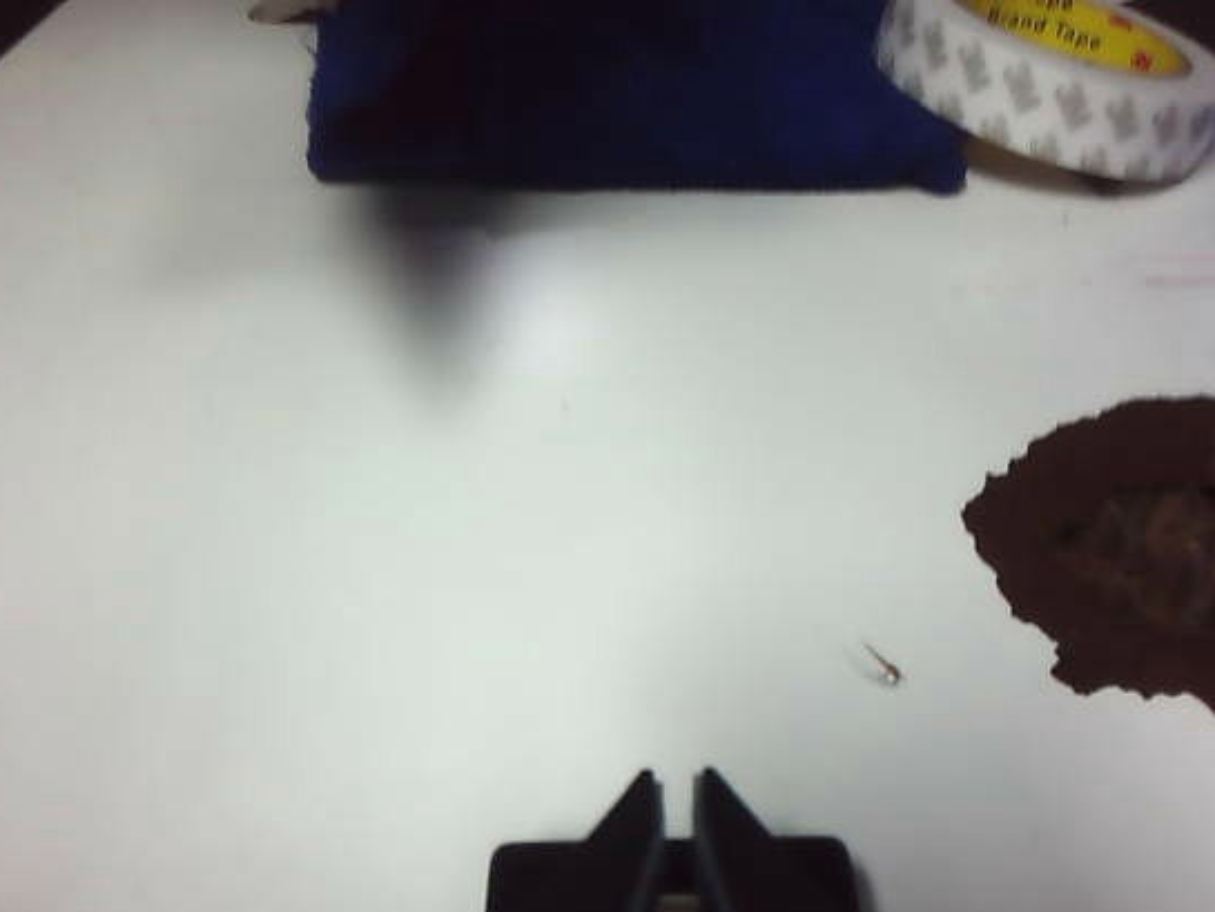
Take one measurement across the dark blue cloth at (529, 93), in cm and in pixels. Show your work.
Physical size ≈ 18.7 cm
Endpoints: (313, 92), (902, 95)
Apparent size = √((902 − 313)² + (95 − 92)²) = 589 px
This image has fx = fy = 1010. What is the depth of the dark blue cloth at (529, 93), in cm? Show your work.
Depth = focal length × physical size ÷ apparent size = 1010 × 18.7 ÷ 589 = 32.1 cm
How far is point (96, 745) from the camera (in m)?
0.171
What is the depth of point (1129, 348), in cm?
25.3
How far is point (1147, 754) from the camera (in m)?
0.175
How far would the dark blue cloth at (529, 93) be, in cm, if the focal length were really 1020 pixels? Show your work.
Depth = focal length × physical size ÷ apparent size = 1020 × 18.7 ÷ 589 = 32.4 cm
